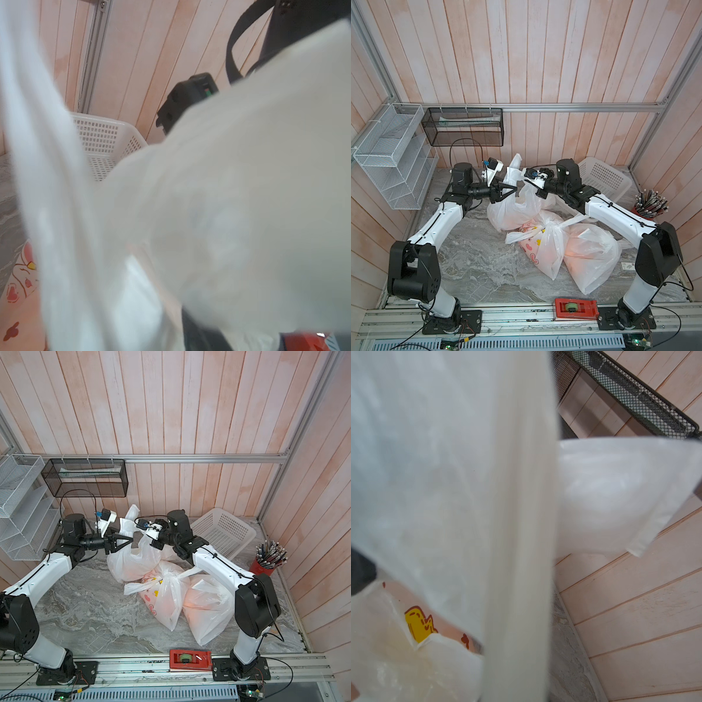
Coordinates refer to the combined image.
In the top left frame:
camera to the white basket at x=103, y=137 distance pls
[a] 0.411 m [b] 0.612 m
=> b
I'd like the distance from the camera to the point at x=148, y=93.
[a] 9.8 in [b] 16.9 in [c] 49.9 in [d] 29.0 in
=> d
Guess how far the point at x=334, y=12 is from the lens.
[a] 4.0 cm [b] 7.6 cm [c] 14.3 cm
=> c
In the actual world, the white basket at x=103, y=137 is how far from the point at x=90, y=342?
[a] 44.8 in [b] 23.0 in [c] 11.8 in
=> b
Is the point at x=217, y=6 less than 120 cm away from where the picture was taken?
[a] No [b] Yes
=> b
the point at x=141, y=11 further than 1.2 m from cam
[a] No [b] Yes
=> a
